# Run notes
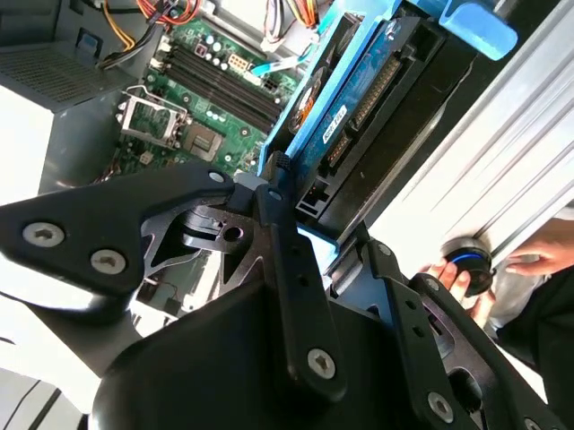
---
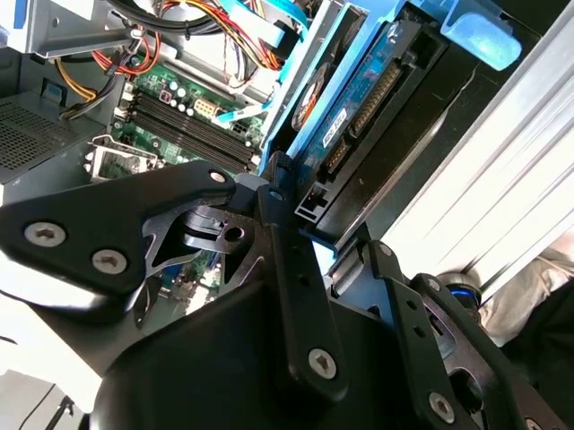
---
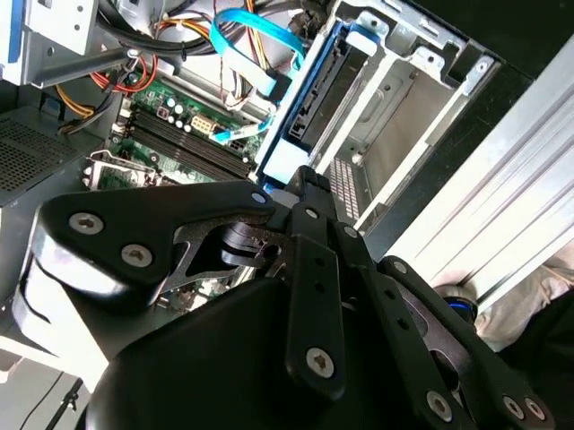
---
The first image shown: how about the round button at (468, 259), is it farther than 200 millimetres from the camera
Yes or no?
Yes
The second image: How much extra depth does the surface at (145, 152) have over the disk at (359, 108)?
Roughly 271 millimetres
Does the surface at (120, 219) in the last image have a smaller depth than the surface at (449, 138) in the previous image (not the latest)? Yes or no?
Yes
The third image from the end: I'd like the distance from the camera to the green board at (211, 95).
Roughly 393 millimetres
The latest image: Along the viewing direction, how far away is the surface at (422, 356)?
Roughly 78 millimetres
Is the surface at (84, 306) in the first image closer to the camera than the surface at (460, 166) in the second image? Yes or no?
Yes
